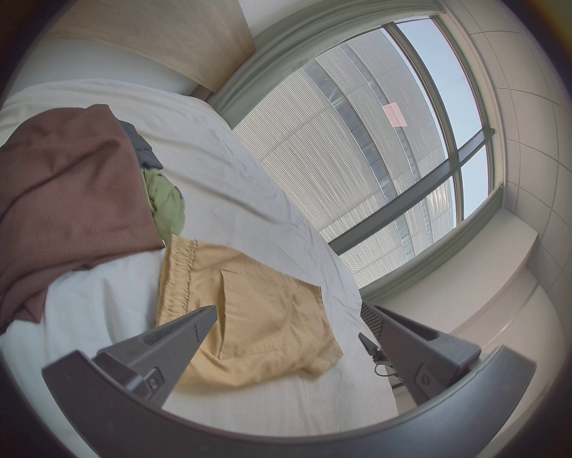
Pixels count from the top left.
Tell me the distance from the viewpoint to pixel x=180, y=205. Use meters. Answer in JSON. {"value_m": 0.218}
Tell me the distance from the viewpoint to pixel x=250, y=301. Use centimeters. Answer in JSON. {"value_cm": 21.9}
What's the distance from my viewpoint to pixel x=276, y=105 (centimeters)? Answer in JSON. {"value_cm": 89.7}
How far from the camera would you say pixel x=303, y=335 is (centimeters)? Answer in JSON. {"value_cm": 27.9}
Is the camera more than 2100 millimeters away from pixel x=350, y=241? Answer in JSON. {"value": false}
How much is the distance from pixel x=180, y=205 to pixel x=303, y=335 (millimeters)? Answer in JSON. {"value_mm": 335}
